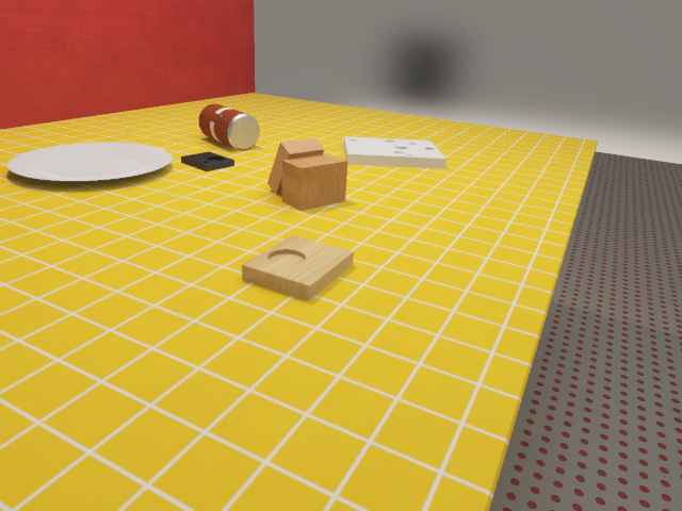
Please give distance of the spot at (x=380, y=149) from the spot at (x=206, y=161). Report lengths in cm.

about 30.8 cm

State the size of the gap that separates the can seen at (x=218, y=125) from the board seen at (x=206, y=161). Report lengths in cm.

about 5.1 cm

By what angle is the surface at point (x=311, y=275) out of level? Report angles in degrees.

about 1 deg

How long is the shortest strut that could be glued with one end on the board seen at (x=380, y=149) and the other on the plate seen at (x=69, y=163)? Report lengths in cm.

about 28.7 cm

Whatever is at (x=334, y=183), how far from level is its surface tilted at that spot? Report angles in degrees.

about 90 deg

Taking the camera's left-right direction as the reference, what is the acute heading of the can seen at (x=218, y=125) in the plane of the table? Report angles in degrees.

about 50 deg

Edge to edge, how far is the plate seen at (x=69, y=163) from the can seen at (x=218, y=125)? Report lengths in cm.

about 11.3 cm

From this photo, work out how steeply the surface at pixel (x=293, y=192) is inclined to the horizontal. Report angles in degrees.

about 90 deg

